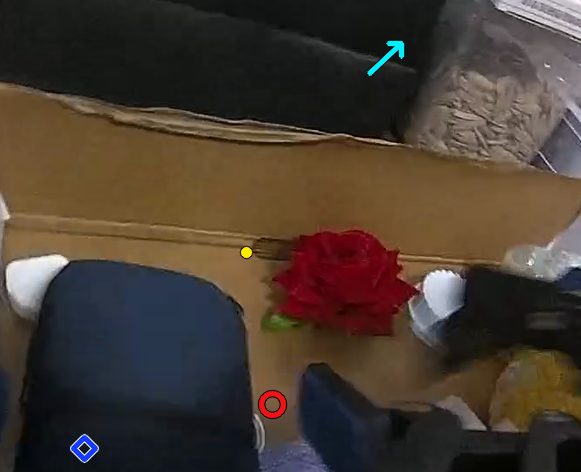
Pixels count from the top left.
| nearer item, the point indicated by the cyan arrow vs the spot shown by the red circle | the spot shown by the red circle |
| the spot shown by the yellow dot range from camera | 11.5 inches |
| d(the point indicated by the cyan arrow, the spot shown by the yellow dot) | 6.2 inches |
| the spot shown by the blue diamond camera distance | 6.2 inches |
